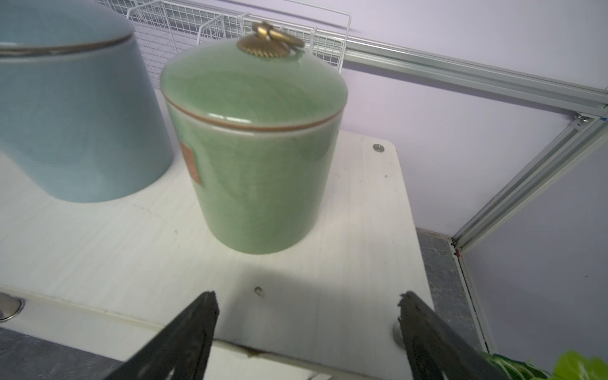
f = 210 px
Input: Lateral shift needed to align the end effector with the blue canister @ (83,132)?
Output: I need to move sideways to line up with the blue canister @ (83,132), and the move is 11.8 cm to the left.
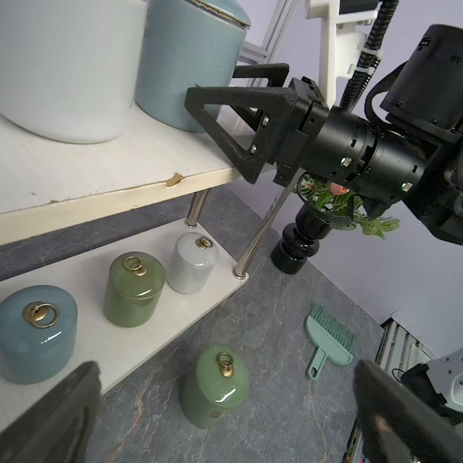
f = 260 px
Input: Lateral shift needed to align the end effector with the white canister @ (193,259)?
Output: I need to move sideways to line up with the white canister @ (193,259), and the move is 4.4 cm to the left.
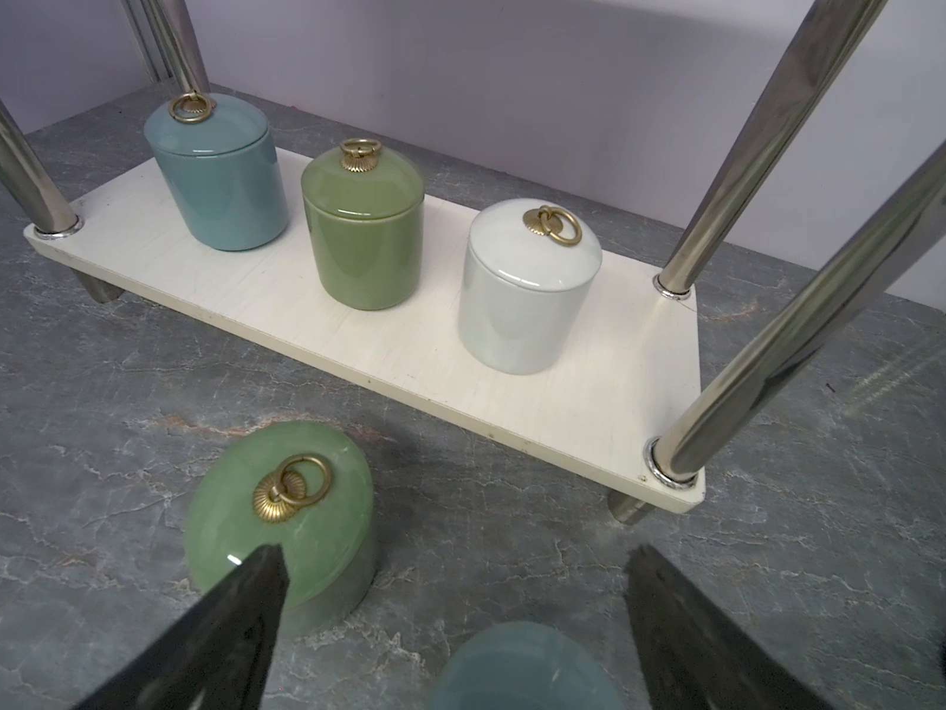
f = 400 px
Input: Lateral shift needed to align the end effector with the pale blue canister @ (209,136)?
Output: I need to move sideways to line up with the pale blue canister @ (209,136), and the move is 15.4 cm to the left.
